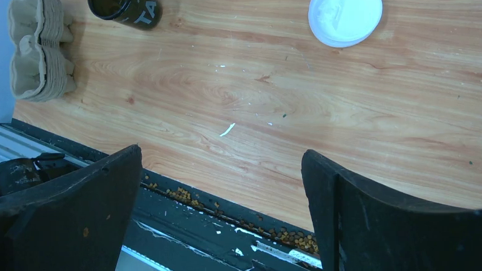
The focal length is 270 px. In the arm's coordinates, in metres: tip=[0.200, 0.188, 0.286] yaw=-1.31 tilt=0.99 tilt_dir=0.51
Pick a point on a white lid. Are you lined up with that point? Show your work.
White lid: pixel (346, 3)
Where the gripper would land, going straight down: (293, 143)
Offset right in the image ≈ 0.079 m
Offset up in the image ≈ 0.190 m
Image right, in the arm's axes = (cos(yaw), sin(yaw)) = (cos(-1.31), sin(-1.31)) = (0.258, -0.966)
Image up, in the arm's axes = (-sin(yaw), cos(yaw)) = (0.966, 0.258)
Move = offset right × image right + offset up × image up = 0.079 × (0.258, -0.966) + 0.190 × (0.966, 0.258) = (0.204, -0.027) m
Target = tip + move = (0.200, 0.188) + (0.204, -0.027) = (0.404, 0.161) m
Length of the move = √(0.204² + (-0.027)²) = 0.206 m
Lined up (within 0.02 m)? 0.206 ≥ 0.02, so no
